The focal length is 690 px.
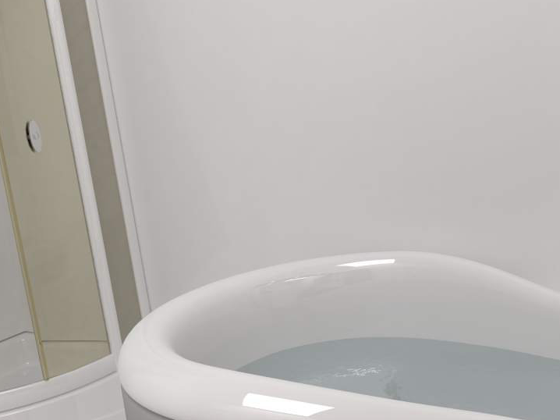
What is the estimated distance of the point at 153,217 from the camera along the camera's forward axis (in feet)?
8.56

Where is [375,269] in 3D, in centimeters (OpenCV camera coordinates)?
(27, 17, 194)

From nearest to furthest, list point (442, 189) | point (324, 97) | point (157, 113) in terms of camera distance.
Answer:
point (442, 189), point (324, 97), point (157, 113)

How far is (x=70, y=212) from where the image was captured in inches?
93.8

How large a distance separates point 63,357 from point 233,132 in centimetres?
97

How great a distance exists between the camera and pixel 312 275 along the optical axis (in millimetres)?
1955

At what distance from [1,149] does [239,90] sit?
79cm

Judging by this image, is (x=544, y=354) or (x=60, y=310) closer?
(x=544, y=354)

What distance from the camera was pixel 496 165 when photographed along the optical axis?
1.86 metres

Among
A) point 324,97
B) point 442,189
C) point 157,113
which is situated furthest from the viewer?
point 157,113

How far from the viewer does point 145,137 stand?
255 centimetres

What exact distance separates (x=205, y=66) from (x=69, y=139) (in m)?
0.54

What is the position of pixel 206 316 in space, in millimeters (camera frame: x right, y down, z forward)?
(-188, 272, 1758)

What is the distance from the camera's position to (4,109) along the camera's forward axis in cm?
221

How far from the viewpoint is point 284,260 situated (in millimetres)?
2306

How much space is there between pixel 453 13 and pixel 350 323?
883mm

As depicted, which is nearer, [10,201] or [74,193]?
[10,201]

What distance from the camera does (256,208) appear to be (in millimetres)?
2325

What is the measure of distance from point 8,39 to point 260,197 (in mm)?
962

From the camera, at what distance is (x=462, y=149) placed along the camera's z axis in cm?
190

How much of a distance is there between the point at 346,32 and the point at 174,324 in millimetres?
985

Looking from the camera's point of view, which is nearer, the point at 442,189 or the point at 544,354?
the point at 544,354

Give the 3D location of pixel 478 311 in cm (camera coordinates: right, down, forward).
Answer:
(50, 26, 178)
